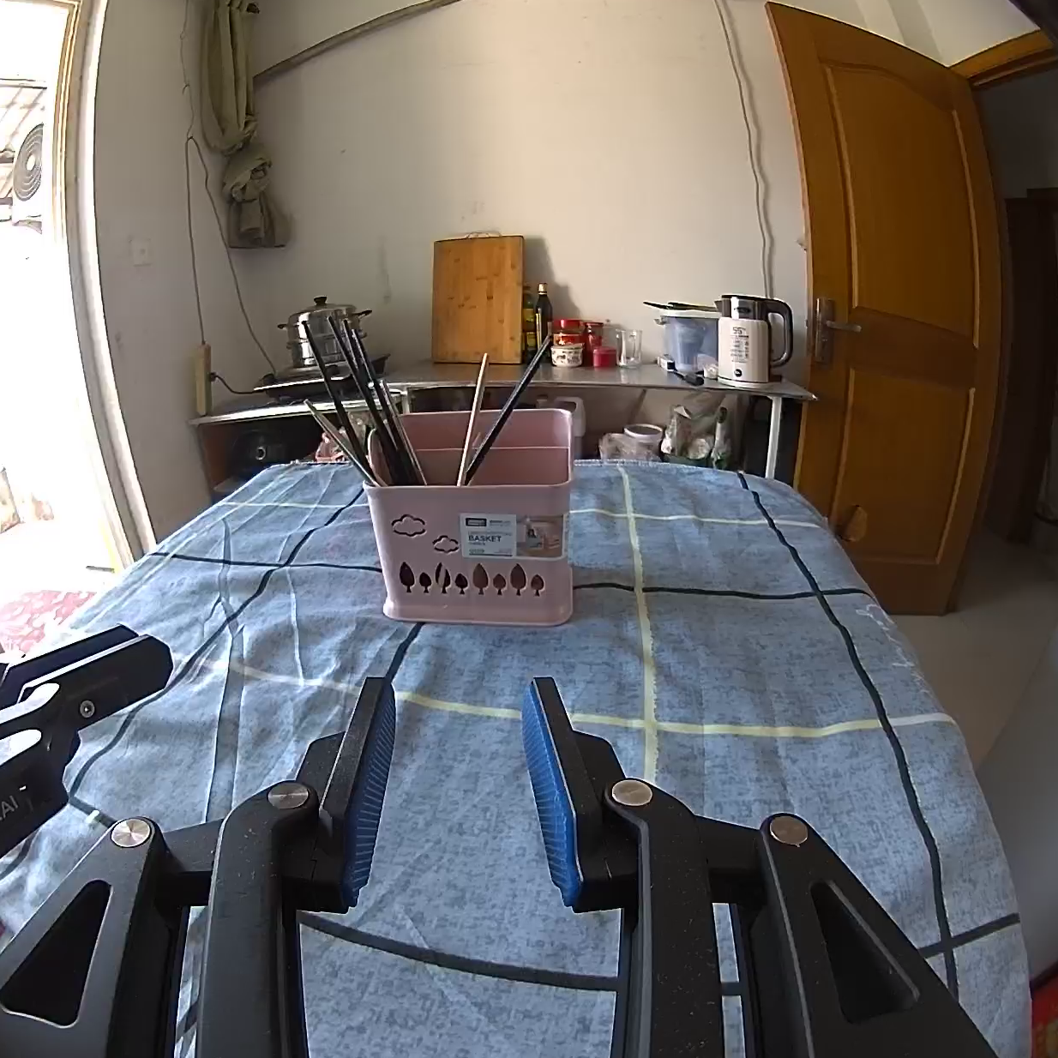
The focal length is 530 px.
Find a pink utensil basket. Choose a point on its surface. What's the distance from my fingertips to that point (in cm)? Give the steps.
Where the fingertips would meet: pixel (459, 707), depth ≈ 12.9 cm
Pink utensil basket: pixel (479, 553), depth ≈ 37.6 cm
Ahead = object depth − fingertip depth = 37.6 − 12.9 = 24.7 cm
Right of the fingertips ≈ 1.7 cm
Down from the fingertips ≈ -4.3 cm
Total distance = √(ahead² + right² + down²) = √(24.7² + 1.7² + (-4.3)²) = 25.1 cm
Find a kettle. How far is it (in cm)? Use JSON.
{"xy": [746, 316], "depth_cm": 107.0}
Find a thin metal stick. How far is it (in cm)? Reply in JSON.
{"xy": [465, 459], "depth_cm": 34.7}
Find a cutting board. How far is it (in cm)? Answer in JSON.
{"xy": [479, 274], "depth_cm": 154.8}
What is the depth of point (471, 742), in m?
0.291
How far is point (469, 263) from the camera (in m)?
1.546
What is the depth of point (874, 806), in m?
0.193
